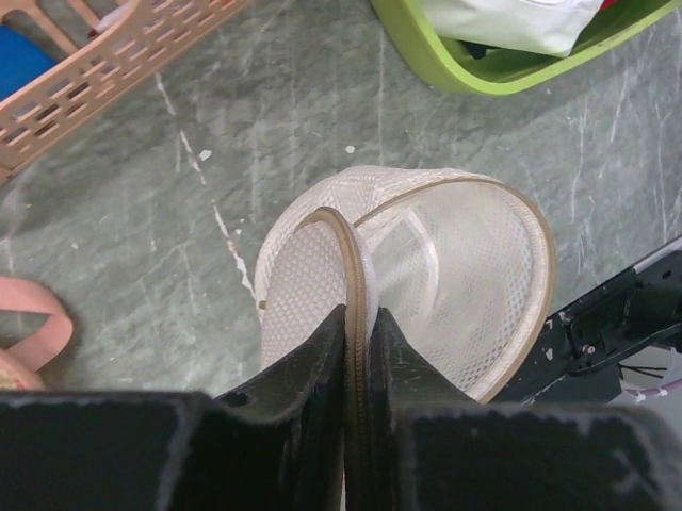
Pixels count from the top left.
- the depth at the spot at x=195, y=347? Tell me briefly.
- Roughly 347 millimeters.
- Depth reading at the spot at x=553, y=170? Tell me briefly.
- Somewhere near 447 millimeters.
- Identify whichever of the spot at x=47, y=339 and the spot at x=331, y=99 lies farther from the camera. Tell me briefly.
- The spot at x=331, y=99.
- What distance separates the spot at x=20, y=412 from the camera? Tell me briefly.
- Roughly 36 millimeters from the viewpoint.
